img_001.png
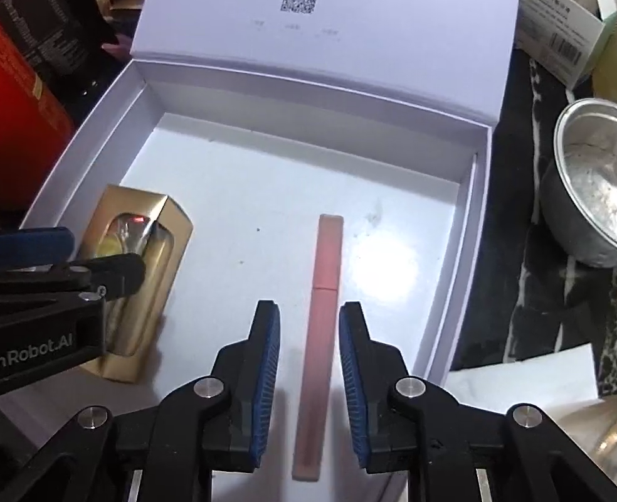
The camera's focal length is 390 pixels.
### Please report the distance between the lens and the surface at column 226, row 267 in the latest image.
Somewhere near 8.3 in.

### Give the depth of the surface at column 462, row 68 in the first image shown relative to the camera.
It's about 6.1 in away.

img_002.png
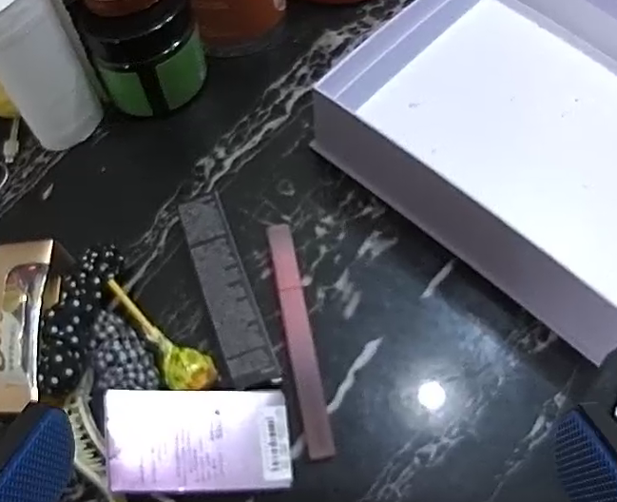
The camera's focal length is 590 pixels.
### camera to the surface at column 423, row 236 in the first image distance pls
That's 8.0 in.

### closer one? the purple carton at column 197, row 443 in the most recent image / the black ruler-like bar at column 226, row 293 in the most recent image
The purple carton sits closer.

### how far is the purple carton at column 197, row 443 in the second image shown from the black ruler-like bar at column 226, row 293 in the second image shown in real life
I'd say 3.2 in.

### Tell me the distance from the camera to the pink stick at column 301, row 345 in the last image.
Close to 11.9 in.

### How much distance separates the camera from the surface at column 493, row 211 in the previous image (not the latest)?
Roughly 8.1 in.

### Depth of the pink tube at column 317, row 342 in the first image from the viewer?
7.3 in or so.

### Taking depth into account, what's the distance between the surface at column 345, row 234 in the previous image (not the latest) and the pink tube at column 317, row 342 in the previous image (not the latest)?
Looks like 2.4 in.

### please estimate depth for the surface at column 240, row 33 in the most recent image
Estimated at 15.1 in.

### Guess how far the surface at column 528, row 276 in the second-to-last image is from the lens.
About 7.5 in from the camera.

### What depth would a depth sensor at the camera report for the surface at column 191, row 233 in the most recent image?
It's about 12.8 in away.

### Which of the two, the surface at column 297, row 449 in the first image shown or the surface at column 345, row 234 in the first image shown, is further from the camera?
The surface at column 345, row 234 in the first image shown, by depth.

